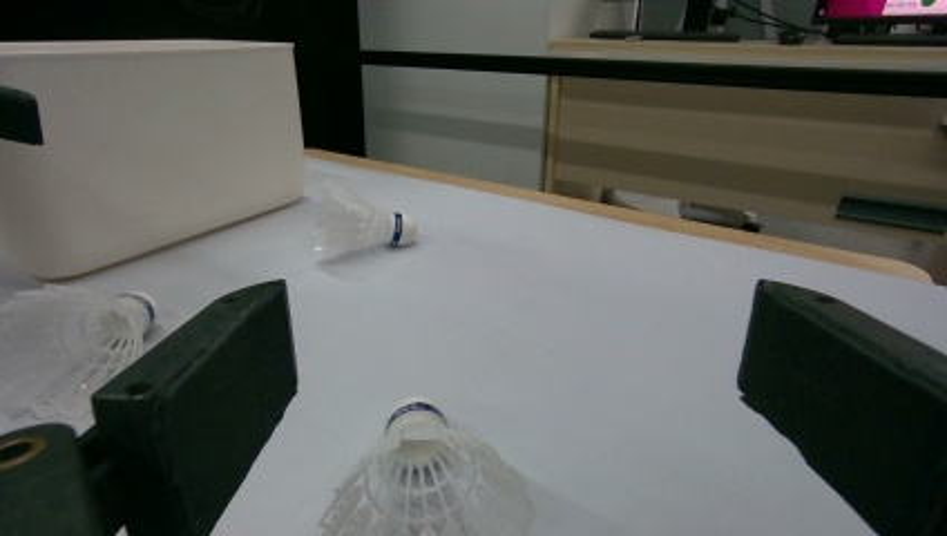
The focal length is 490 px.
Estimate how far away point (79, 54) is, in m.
0.301
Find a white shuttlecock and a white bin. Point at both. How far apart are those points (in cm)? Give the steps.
White shuttlecock: pixel (356, 228), depth ≈ 38.2 cm
White bin: pixel (166, 159), depth ≈ 36.4 cm
Difference across the image ≈ 14.9 cm
Depth difference = 38.2 − 36.4 = 1.8 cm
Straight-line distance = √(difference across the image² + depth difference²) = √(14.9² + 1.8²) = 15.0 cm
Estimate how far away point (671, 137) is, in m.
1.391
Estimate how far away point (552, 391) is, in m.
0.240
